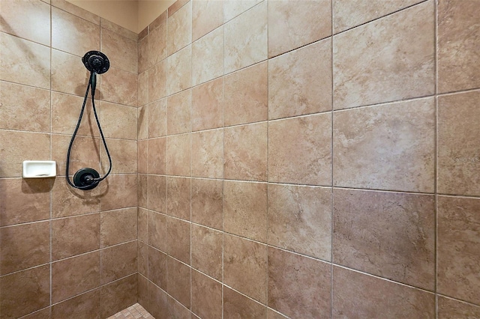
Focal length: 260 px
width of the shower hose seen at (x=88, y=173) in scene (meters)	0.22
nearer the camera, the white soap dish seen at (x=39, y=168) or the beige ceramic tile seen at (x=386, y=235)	beige ceramic tile
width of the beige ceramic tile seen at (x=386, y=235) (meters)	0.29
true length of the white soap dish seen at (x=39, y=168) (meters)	0.18
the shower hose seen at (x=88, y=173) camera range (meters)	1.58
